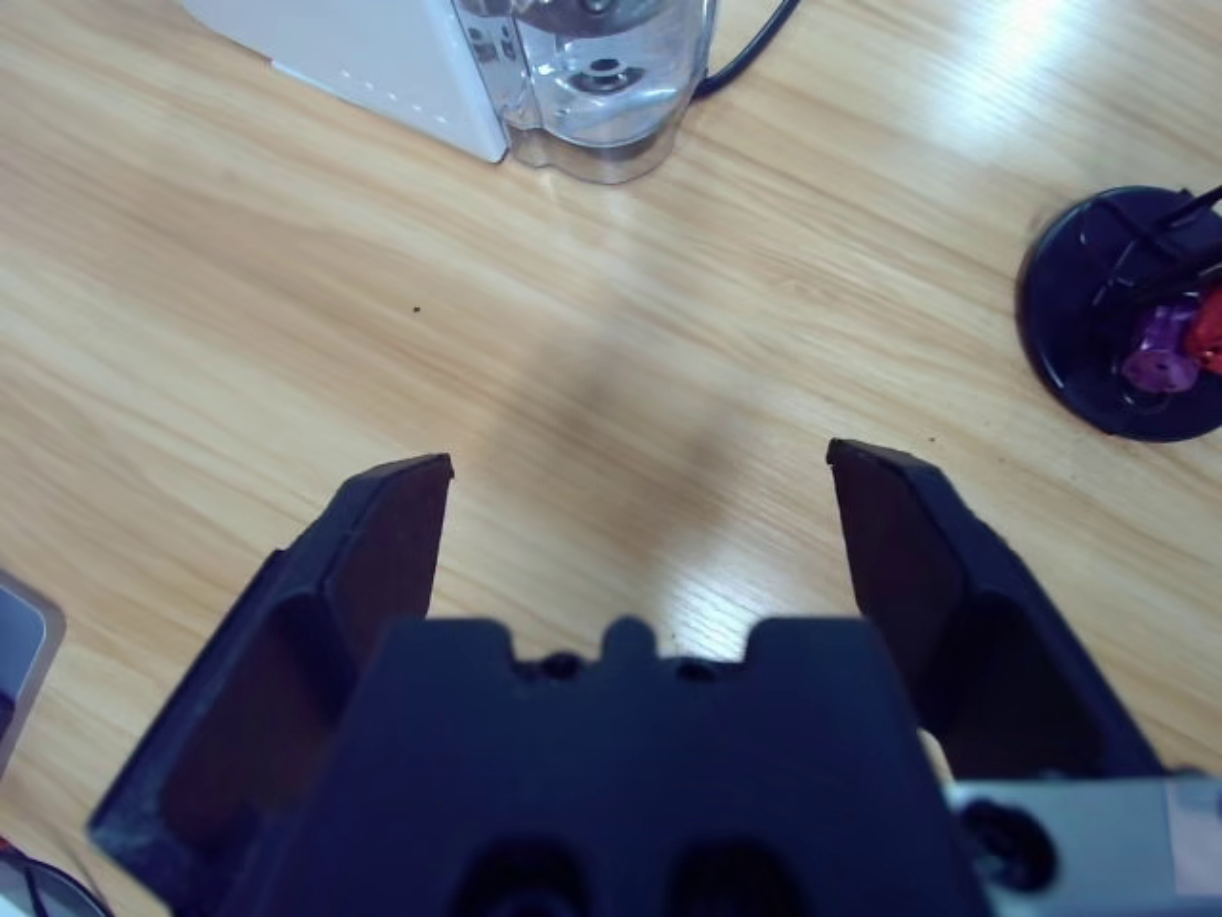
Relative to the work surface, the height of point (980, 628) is 16.5 cm.
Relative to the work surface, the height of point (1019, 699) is 17.1 cm.
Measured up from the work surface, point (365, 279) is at 0.0 cm.
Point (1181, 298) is 4.4 cm above the work surface.
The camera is 24.4 cm above the work surface.
